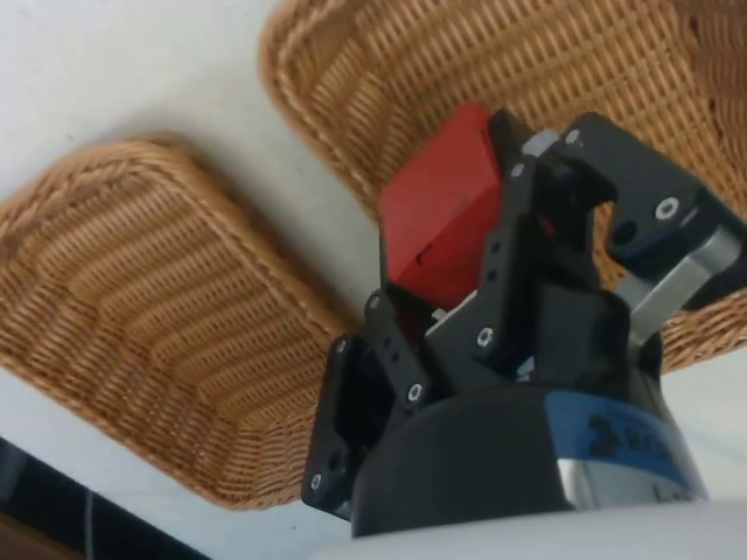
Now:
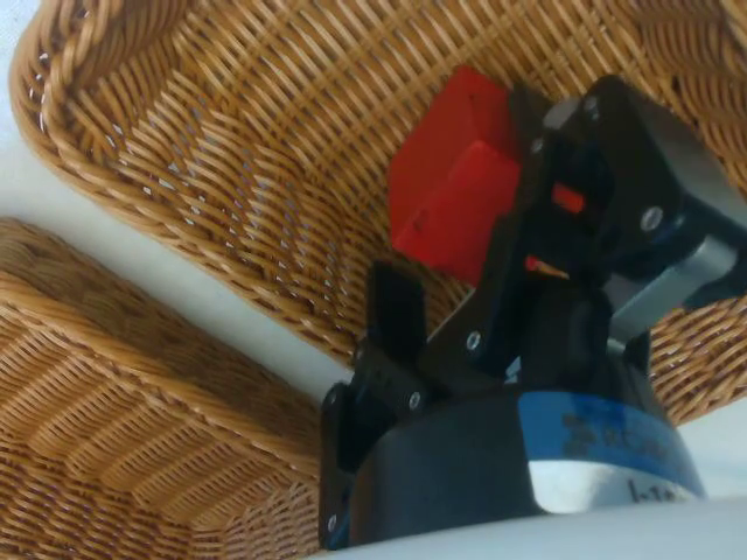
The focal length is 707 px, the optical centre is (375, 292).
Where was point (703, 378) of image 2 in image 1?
[692, 336]
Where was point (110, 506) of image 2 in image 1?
[179, 395]
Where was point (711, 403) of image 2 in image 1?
[696, 357]
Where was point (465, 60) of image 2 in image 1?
[563, 62]
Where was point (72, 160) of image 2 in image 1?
[287, 89]
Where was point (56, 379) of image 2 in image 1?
[170, 274]
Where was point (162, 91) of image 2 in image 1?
[340, 52]
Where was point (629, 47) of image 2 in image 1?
[682, 72]
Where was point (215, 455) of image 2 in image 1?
[277, 362]
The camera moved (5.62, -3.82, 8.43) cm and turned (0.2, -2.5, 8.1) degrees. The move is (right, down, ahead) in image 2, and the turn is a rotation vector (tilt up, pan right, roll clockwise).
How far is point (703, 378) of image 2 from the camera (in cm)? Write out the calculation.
Same point in image 1: (692, 336)
Lens distortion: small
With the camera's turn undone = (692, 336) rotated by (-0.2, 2.5, -8.1) degrees = (733, 291)
Parallax in y = 291 − 378 = -87 px
Pixels from centre = 291 − 292 = -1 px
Depth = (focal length × move down − pixels from centre × move ahead) ÷ parallax = (707 × (-3.82) − (-1) × 8.43) ÷ (-87) = (-2700.74 − (-8.43)) ÷ (-87) = -2692.31 ÷ (-87) = 30.9 cm
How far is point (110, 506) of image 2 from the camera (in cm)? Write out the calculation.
Same point in image 1: (179, 395)
Lens distortion: small
With the camera's turn undone = (179, 395) rotated by (-0.2, 2.5, -8.1) degrees = (228, 421)
Parallax in x = 228 − 110 = 118 px
Pixels from centre = 228 − 375 = -147 px
Depth = (focal length × move right − pixels from centre × move ahead) ÷ parallax = (707 × 5.62 − (-147) × 8.43) ÷ 118 = (3973.34 − (-1239.21)) ÷ 118 = 5212.55 ÷ 118 = 44.2 cm
